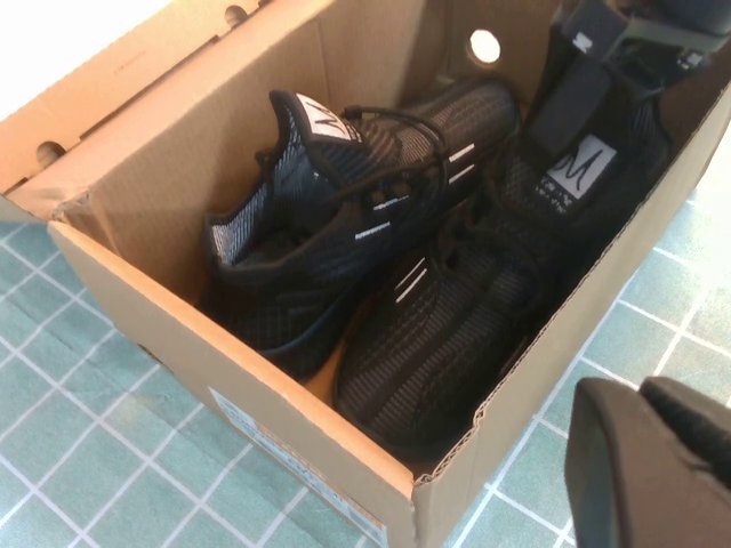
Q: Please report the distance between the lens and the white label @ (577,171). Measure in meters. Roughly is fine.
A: 0.35 m.
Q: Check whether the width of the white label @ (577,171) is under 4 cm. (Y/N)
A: Y.
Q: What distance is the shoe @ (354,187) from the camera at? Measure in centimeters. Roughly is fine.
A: 37 cm.
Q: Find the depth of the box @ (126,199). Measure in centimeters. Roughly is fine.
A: 35 cm.
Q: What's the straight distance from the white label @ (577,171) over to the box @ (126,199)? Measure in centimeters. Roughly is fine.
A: 23 cm.
